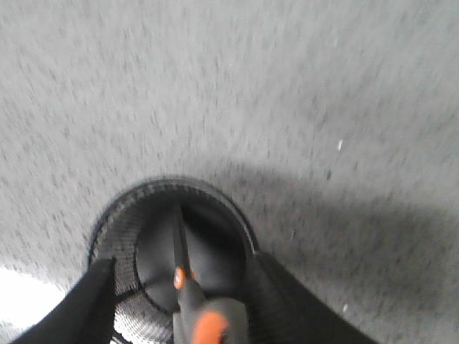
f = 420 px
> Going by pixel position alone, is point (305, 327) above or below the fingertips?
below
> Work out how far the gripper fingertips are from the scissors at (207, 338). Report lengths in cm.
1.5
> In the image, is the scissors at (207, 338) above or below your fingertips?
below
